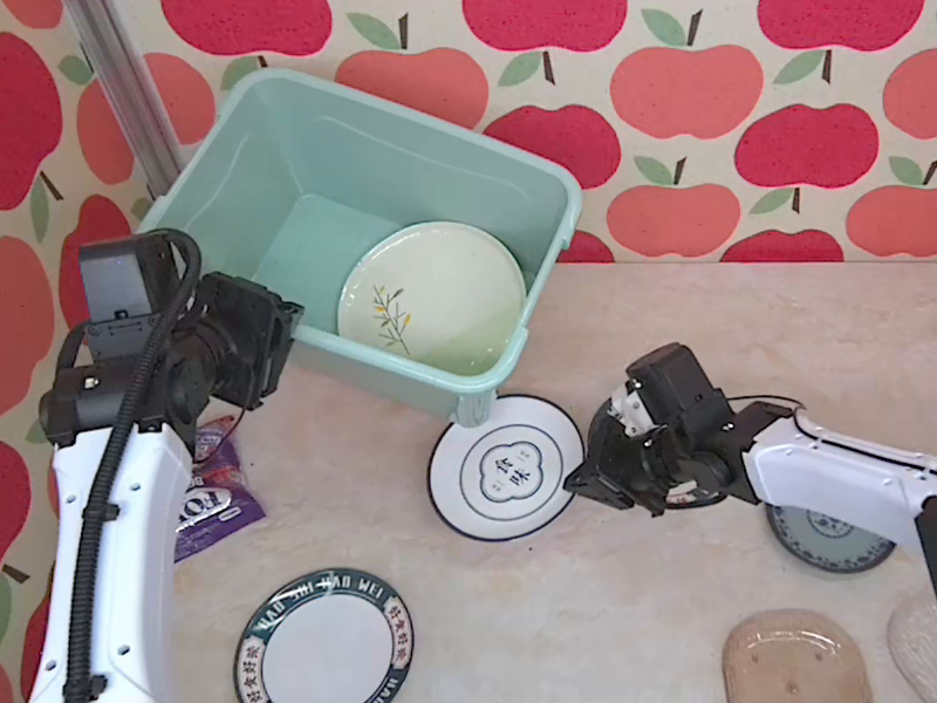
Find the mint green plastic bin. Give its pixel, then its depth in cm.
(292, 179), 95.7 cm
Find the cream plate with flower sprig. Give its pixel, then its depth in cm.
(442, 294), 95.0 cm
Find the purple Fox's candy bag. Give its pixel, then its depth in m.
(219, 499), 0.966 m
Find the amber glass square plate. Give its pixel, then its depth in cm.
(795, 683), 86.8 cm
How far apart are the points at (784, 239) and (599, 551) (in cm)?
54.9
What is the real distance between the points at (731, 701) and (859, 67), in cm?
74.5
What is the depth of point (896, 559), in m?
0.949
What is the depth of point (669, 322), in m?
1.193
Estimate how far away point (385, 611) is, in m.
0.903
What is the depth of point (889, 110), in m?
1.085
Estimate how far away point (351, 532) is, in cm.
98.1
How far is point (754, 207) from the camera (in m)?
1.203
